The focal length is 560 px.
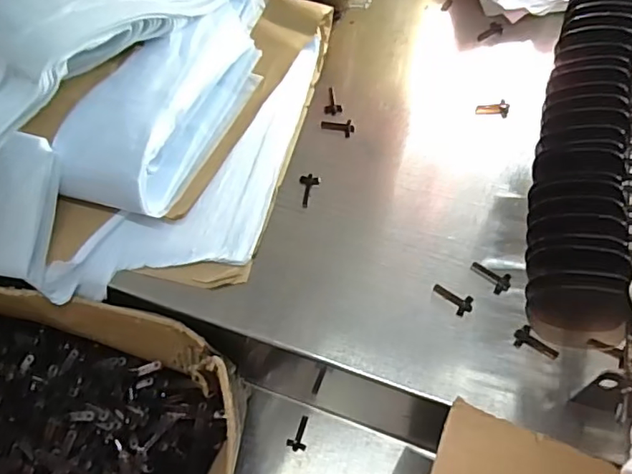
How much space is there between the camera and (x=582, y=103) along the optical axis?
37.4 centimetres

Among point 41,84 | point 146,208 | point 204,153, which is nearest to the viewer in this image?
point 41,84

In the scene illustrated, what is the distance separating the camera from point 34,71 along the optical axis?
0.350 metres

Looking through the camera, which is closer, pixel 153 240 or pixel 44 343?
pixel 153 240

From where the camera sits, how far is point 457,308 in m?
0.394

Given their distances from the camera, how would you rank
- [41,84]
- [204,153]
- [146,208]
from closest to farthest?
[41,84] < [146,208] < [204,153]

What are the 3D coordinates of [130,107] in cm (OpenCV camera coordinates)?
(-13.4, -9.4, 40.3)

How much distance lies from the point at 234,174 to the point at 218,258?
76 millimetres

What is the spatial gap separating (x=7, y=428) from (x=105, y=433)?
0.077m

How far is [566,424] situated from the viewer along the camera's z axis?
35.4cm

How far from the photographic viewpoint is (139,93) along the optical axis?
413 mm

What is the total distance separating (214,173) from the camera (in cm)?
44.7

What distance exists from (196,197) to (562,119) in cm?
27.0

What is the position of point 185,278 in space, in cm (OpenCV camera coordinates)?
(-9.7, 3.0, 41.2)

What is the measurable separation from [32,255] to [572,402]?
385 mm

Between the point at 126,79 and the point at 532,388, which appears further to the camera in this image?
the point at 126,79

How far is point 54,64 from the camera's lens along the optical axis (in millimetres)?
359

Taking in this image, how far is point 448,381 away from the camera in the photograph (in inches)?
14.51

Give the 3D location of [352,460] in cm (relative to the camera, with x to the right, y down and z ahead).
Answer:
(3.1, 19.2, 47.7)

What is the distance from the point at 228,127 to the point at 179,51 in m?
0.070

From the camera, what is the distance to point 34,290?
1.397 ft

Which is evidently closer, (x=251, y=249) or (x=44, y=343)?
(x=251, y=249)

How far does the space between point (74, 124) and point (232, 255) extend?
14.8 cm
